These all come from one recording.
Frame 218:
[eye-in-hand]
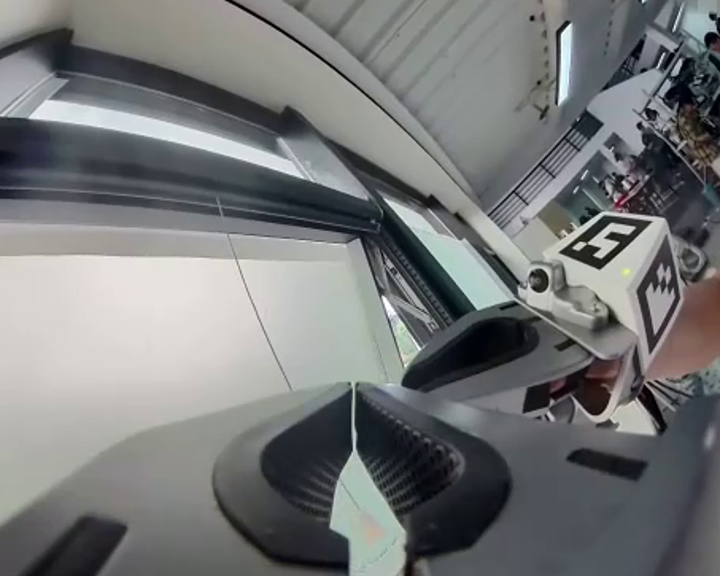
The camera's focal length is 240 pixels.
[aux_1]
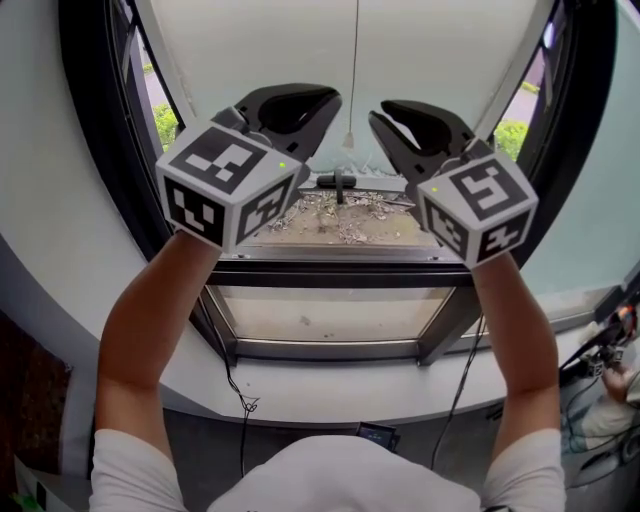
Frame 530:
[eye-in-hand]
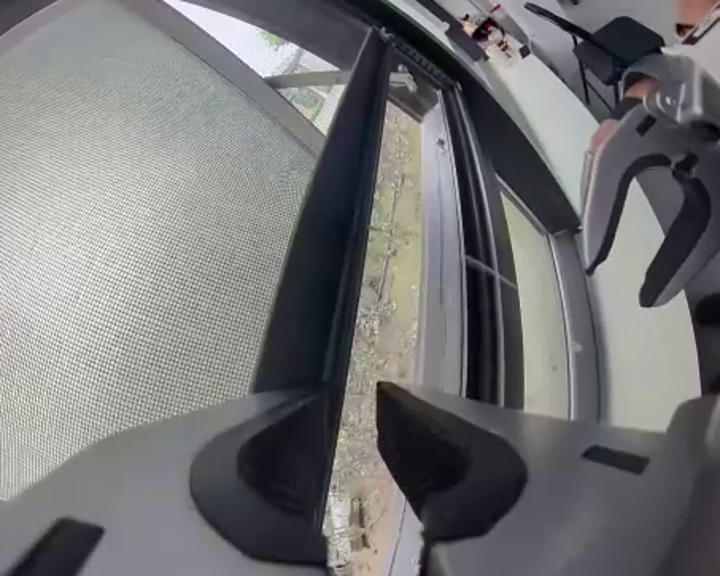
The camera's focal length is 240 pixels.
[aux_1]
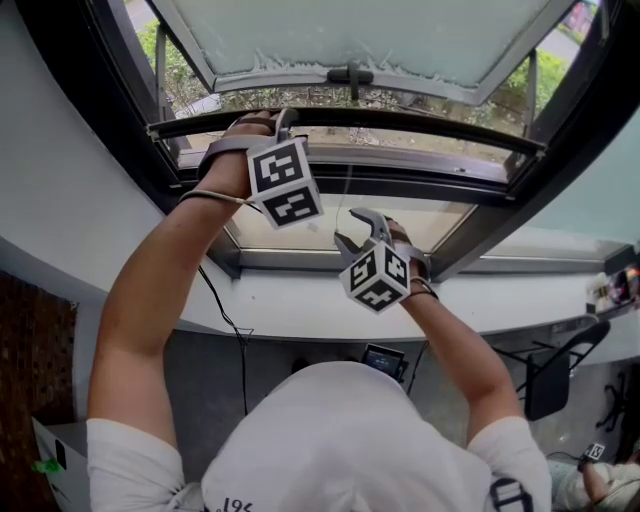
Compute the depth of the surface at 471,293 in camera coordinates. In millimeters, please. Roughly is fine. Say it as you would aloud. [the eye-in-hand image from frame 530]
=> Two hundred four millimetres.
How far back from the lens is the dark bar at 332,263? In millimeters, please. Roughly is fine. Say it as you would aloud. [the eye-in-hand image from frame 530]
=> One hundred twenty-four millimetres.
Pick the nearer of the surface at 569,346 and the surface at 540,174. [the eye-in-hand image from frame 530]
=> The surface at 540,174.
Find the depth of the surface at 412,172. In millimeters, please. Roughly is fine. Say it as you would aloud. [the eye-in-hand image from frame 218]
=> One thousand seven hundred sixty-six millimetres.
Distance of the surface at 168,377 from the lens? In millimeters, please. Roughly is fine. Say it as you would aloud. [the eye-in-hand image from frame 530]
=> Two hundred sixty-one millimetres.
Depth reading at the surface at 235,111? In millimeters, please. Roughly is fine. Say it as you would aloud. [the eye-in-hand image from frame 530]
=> Three hundred sixty-eight millimetres.
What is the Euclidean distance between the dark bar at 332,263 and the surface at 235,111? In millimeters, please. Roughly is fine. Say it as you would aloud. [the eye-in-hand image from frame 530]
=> Four hundred seventy millimetres.
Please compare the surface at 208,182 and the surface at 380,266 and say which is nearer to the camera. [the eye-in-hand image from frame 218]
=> The surface at 208,182.
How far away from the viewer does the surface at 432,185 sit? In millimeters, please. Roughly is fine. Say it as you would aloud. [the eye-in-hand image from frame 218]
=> Two thousand ninety-seven millimetres.
